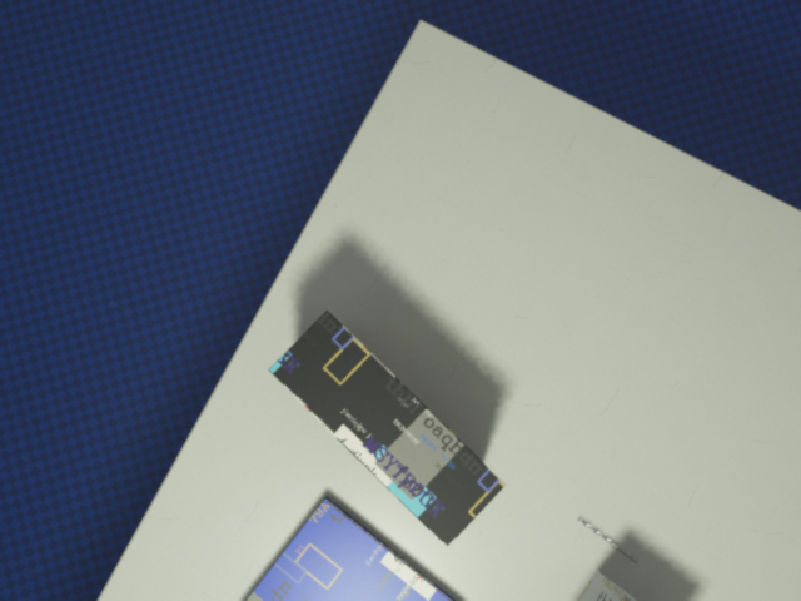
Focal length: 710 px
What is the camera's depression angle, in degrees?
83

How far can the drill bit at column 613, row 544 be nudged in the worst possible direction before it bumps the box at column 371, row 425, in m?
0.097

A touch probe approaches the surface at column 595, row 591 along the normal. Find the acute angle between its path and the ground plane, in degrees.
0

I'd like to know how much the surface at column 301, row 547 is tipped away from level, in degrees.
0

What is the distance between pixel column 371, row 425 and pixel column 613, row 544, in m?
0.271

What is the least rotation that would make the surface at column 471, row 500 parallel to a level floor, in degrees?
0

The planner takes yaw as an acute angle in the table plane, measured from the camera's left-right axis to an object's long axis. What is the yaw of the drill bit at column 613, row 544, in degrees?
36

